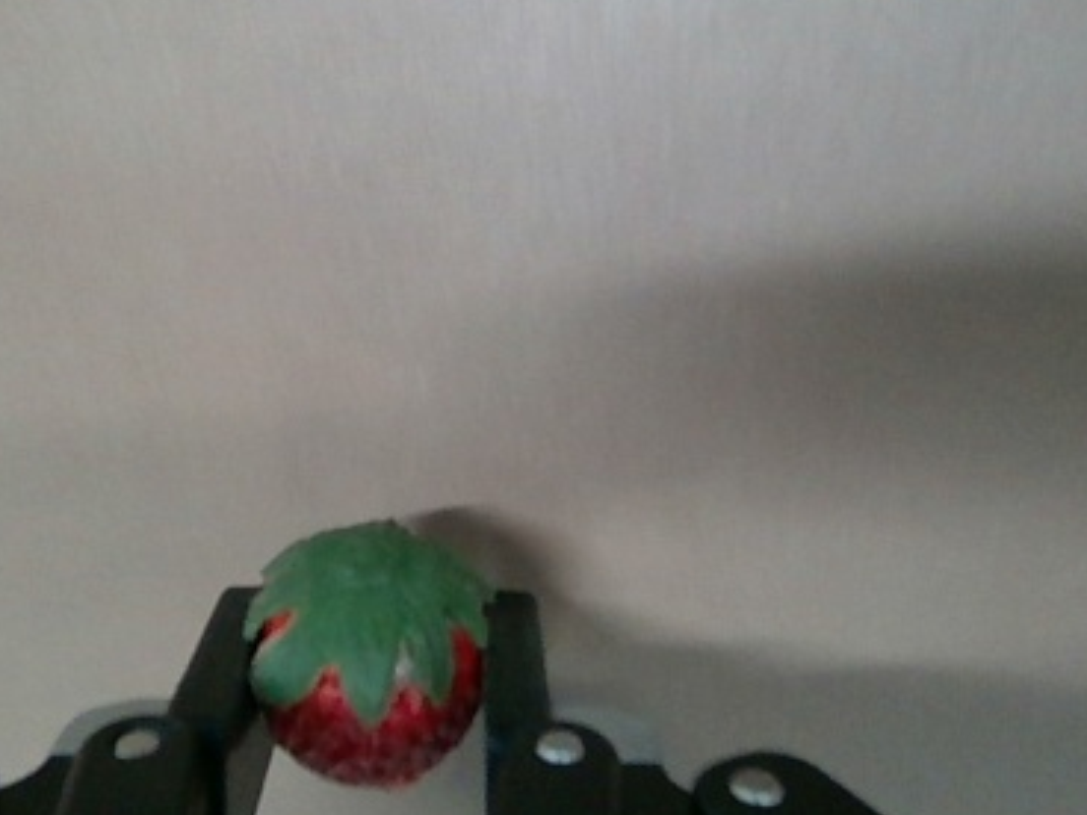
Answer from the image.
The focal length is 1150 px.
The estimated width of the strawberry @ (364, 624) is 27 mm.
In camera coordinates, the strawberry @ (364, 624) has a depth of 135 mm.
